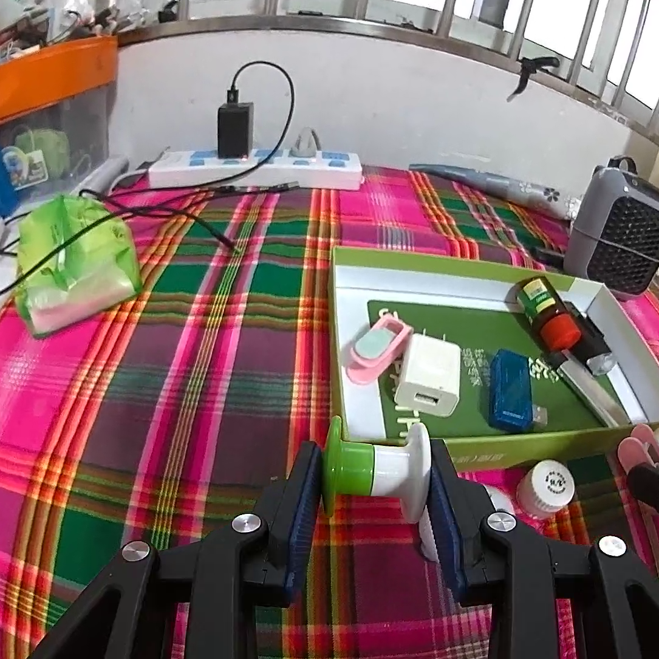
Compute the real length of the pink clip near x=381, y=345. around 4.6 cm
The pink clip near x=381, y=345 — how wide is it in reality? About 2.2 cm across.
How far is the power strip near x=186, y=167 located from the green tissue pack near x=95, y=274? My estimate is 22.6 cm.
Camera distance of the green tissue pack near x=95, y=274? Roughly 19.1 cm.
